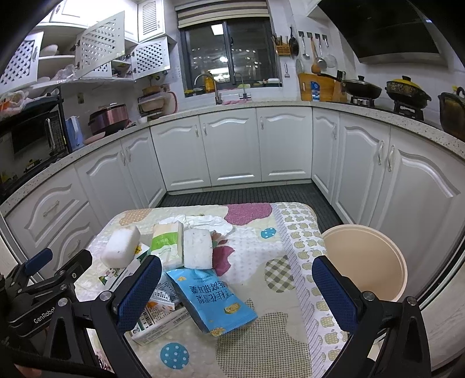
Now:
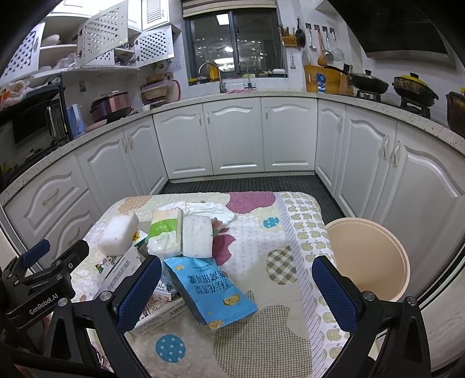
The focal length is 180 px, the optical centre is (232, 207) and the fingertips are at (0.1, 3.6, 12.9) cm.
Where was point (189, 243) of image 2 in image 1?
[190, 255]
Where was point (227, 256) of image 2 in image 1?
[226, 266]
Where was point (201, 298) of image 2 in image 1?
[203, 307]
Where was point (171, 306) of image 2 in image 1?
[174, 315]
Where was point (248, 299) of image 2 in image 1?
[247, 307]
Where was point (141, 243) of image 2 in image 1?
[144, 255]
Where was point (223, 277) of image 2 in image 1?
[223, 287]
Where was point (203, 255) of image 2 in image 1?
[204, 266]
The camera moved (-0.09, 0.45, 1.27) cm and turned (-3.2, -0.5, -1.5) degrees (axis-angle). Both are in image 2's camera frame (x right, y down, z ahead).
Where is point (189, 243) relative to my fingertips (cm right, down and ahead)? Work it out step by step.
Match in image 1: (190, 255)
Lens distortion: small
With the camera's turn undone = (190, 255) rotated by (3.2, 0.5, 1.5) degrees = (191, 243)
Parallax in x = 191 - 189 = 2 px, too small to triangulate
Depth ~ 24.2 cm
Right of the camera ~ -6.0 cm
Down from the camera ~ 5.0 cm
From the fingertips = (right, down, depth) - fingertips = (-6.0, 5.0, 24.2) - (0.1, 3.6, 12.9) = (-6.1, 1.4, 11.3) cm
Between the fingers? no
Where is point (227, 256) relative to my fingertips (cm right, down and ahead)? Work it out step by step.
Match in image 1: (226, 266)
Lens distortion: small
With the camera's turn undone = (226, 266) rotated by (3.2, 0.5, 1.5) degrees = (226, 255)
Parallax in x = 226 - 227 = -1 px, too small to triangulate
Depth ~ 29.6 cm
Right of the camera ~ -1.0 cm
Down from the camera ~ 8.3 cm
From the fingertips = (right, down, depth) - fingertips = (-1.0, 8.3, 29.6) - (0.1, 3.6, 12.9) = (-1.1, 4.7, 16.7) cm
Between the fingers? no
